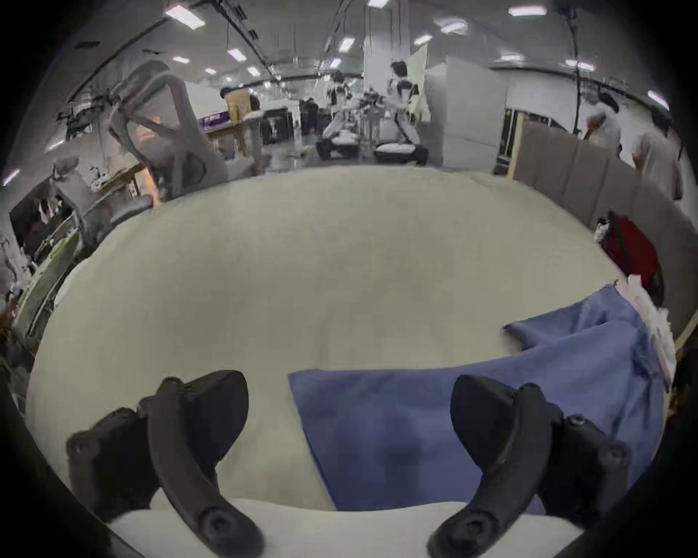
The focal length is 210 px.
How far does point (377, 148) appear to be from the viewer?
2.292 m

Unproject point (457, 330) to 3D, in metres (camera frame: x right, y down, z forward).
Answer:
(0.107, 0.050, 0.184)

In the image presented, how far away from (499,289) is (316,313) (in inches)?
8.99

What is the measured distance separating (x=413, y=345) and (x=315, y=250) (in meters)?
0.181

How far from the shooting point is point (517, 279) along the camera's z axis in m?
0.235

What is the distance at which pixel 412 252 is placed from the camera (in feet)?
0.911

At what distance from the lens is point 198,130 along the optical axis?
460 millimetres

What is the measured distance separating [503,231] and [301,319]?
1.354ft

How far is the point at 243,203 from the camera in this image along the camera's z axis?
0.442 metres

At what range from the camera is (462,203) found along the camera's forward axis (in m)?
0.433

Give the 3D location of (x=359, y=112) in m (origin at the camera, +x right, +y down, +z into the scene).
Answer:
(0.149, -2.646, 2.573)

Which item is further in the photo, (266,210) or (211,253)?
(266,210)

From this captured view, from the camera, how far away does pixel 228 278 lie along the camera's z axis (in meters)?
0.243

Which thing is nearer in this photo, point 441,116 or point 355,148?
point 441,116

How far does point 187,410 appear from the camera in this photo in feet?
0.151

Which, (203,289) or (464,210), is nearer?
(203,289)

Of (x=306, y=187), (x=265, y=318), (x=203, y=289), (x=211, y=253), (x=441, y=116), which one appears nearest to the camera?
(x=265, y=318)

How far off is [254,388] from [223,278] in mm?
164

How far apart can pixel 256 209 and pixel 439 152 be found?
2.941 meters

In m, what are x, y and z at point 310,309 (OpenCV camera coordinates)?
(-0.040, 0.030, 0.206)

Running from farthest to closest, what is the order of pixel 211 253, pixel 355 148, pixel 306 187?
1. pixel 355 148
2. pixel 306 187
3. pixel 211 253

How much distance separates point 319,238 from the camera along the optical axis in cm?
30.6

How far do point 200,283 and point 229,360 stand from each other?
139mm
